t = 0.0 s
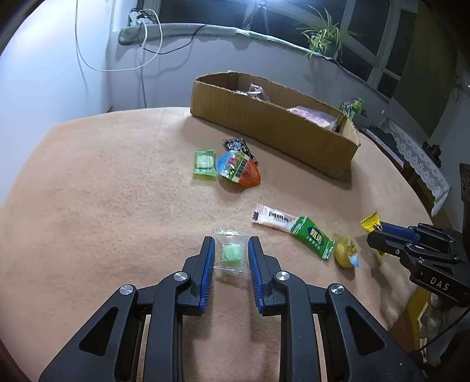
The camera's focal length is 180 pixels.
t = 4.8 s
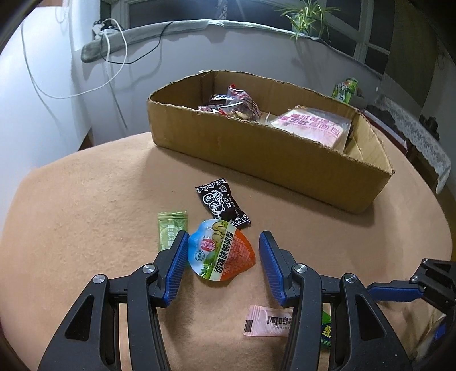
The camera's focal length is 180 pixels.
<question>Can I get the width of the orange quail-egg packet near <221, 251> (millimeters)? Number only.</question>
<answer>42</answer>
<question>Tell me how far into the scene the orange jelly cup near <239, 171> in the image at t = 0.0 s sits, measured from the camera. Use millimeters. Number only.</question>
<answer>178</answer>
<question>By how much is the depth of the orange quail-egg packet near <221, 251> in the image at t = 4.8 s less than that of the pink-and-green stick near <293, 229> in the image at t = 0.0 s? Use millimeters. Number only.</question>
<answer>45</answer>
